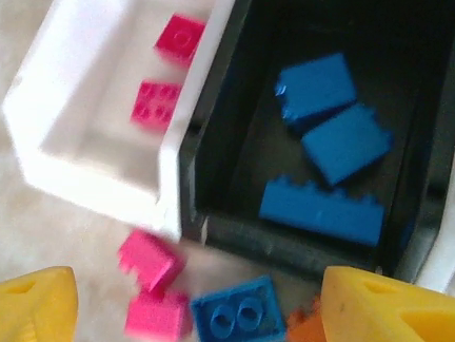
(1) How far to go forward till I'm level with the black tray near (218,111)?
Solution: 13.4 cm
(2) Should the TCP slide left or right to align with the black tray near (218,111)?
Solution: right
